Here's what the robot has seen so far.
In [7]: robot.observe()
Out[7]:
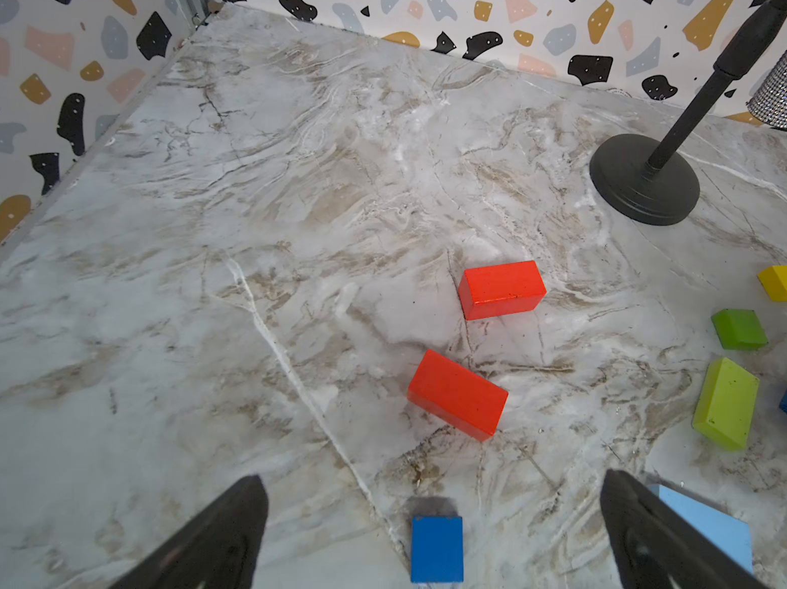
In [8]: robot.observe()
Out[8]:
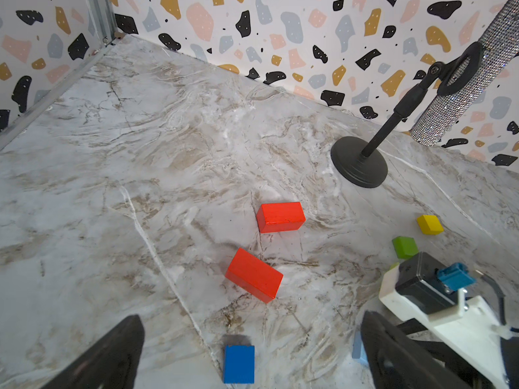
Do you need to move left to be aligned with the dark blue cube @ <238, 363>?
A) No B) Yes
B)
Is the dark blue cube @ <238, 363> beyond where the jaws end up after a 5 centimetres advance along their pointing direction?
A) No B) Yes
B)
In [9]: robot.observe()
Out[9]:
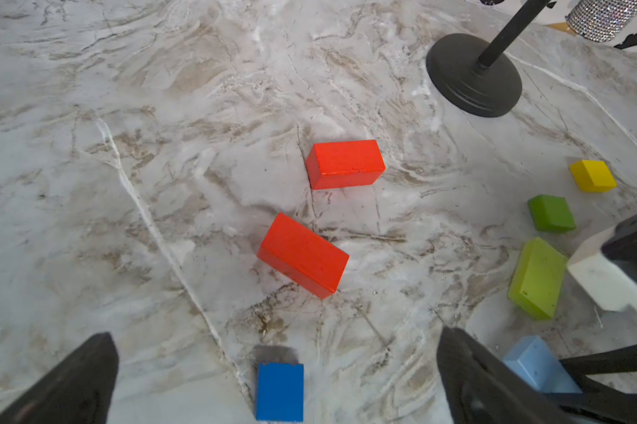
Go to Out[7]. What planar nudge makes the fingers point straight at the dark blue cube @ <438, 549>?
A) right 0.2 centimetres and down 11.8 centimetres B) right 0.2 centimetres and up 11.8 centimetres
A)
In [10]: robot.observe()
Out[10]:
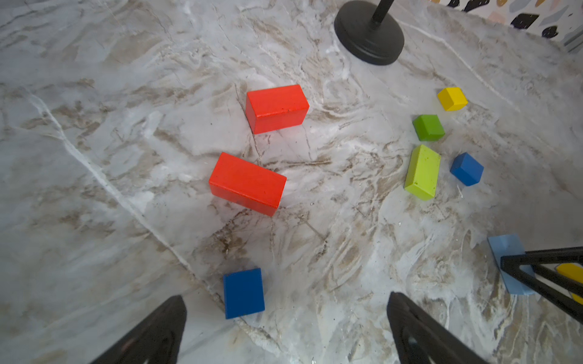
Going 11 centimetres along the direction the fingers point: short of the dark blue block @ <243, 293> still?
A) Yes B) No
B)
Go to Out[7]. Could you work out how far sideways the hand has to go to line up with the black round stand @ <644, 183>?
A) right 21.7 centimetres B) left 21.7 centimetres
A)
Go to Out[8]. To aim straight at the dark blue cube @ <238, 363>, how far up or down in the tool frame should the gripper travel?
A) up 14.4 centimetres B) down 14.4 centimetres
B)
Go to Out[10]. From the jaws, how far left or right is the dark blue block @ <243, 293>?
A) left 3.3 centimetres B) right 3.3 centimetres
A)
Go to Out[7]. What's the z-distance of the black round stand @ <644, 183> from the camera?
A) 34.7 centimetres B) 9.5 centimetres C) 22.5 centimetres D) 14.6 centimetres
A)
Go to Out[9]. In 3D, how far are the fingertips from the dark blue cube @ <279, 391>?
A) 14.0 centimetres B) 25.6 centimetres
A)
